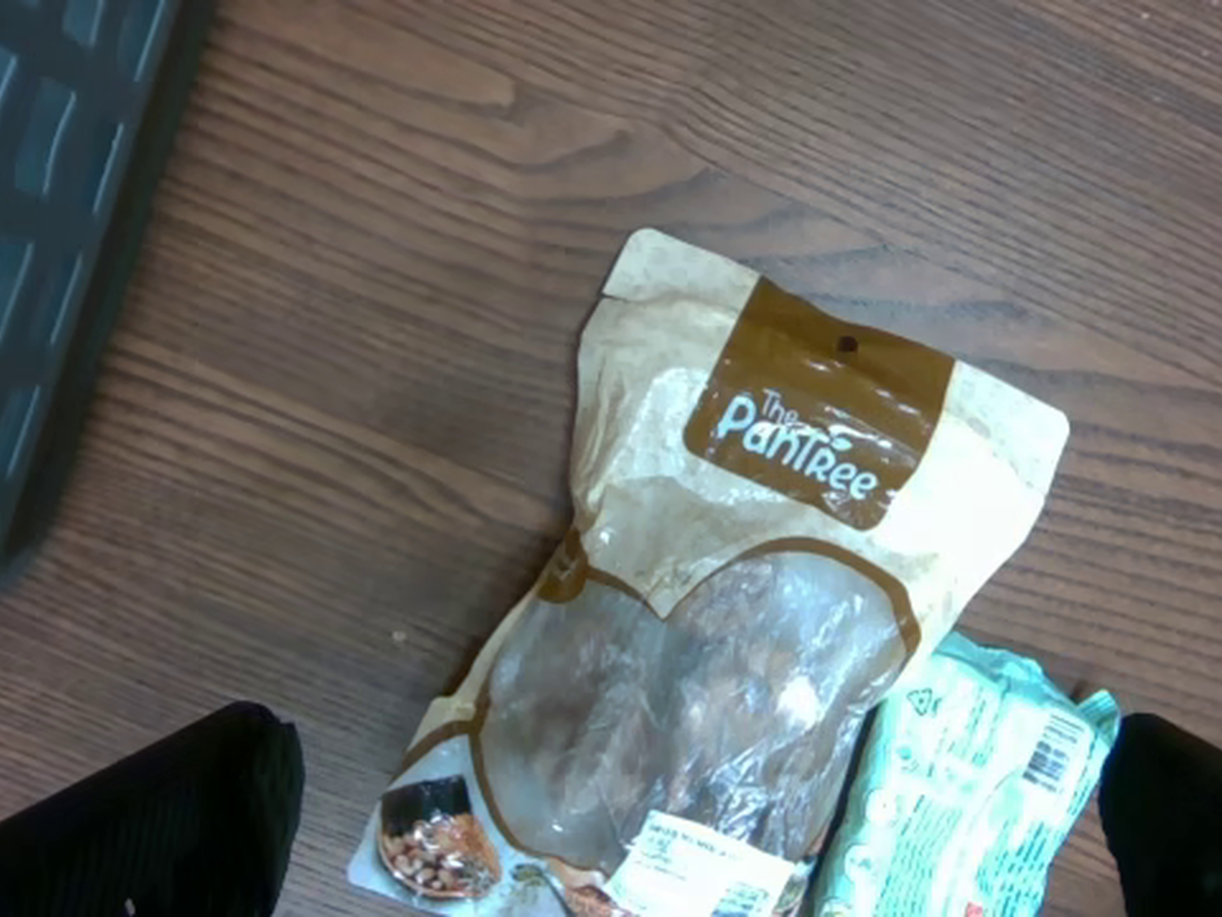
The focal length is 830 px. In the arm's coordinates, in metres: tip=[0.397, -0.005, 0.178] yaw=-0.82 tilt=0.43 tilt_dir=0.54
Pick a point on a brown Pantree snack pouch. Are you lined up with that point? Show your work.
Brown Pantree snack pouch: pixel (815, 469)
Where the gripper would land: (639, 557)
Error right in the image ≈ 0.054 m
Error up in the image ≈ 0.025 m
Image right, in the arm's axes = (cos(yaw), sin(yaw)) = (cos(-0.82), sin(-0.82)) = (0.682, -0.731)
Image up, in the arm's axes = (-sin(yaw), cos(yaw)) = (0.731, 0.682)
Move = error right * image right + error up * image up = 0.054 * (0.682, -0.731) + 0.025 * (0.731, 0.682) = (0.055, -0.022) m
Goal = tip + move = (0.397, -0.005) + (0.055, -0.022) = (0.452, -0.027) m
Distance to move = sqrt(0.055^2 + (-0.022)^2) = 0.059 m
Lined up (within 0.02 m)? 0.059 >= 0.02, so no
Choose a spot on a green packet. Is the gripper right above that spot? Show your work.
Green packet: pixel (983, 755)
Where the gripper would land: (639, 557)
Error right in the image ≈ 0.114 m
Error up in the image ≈ -0.068 m
Image right, in the arm's axes = (cos(yaw), sin(yaw)) = (cos(-0.82), sin(-0.82)) = (0.682, -0.731)
Image up, in the arm's axes = (-sin(yaw), cos(yaw)) = (0.731, 0.682)
Move = error right * image right + error up * image up = 0.114 * (0.682, -0.731) + (-0.068) * (0.731, 0.682) = (0.028, -0.130) m
Goal = tip + move = (0.397, -0.005) + (0.028, -0.130) = (0.425, -0.135) m
Distance to move = sqrt(0.028^2 + (-0.130)^2) = 0.133 m
Lined up (within 0.02 m)? 0.133 >= 0.02, so no
